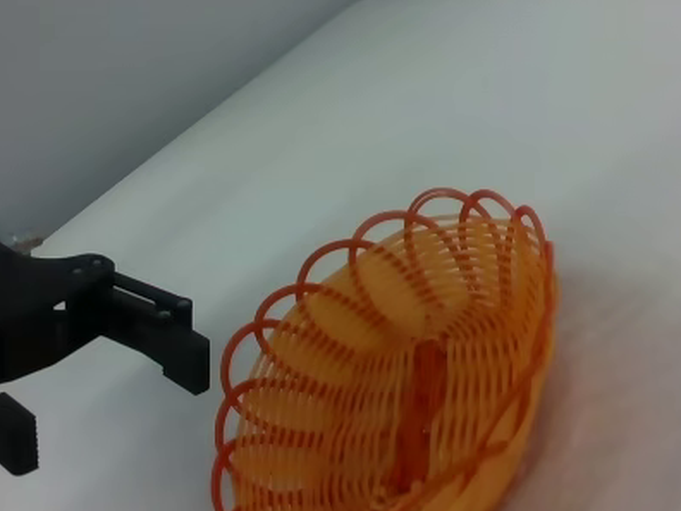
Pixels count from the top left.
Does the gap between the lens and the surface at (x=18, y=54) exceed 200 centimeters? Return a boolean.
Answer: false
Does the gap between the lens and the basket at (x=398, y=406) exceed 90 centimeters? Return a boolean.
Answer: false
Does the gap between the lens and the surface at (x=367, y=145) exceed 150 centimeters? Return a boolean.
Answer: false
